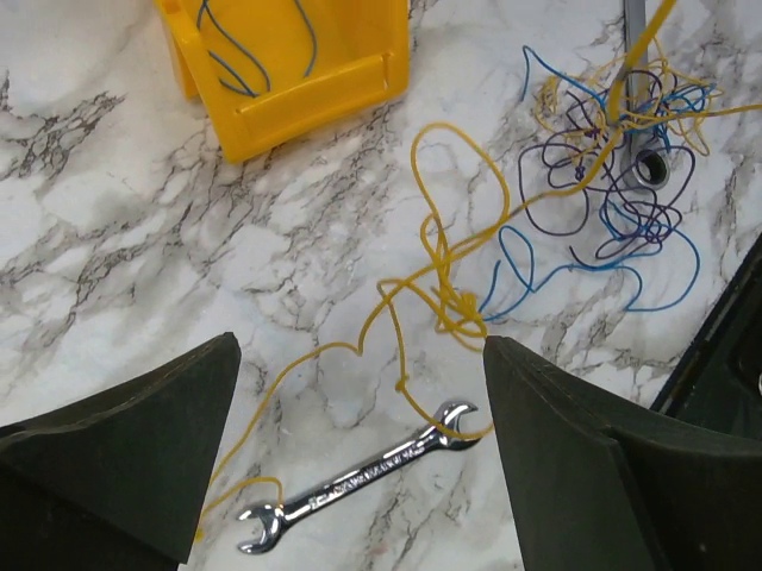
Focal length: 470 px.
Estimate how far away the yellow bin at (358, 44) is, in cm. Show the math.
Real span ≈ 13.0 cm
Edge pixels: (179, 80), (407, 80)
Apparent span = 407 − 179 = 228 px
Depth = focal length × real span ÷ apparent span = 470 × 13.0 ÷ 228 = 26.8 cm
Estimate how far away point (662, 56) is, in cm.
38.6
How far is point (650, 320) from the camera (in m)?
0.334
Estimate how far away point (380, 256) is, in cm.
29.0
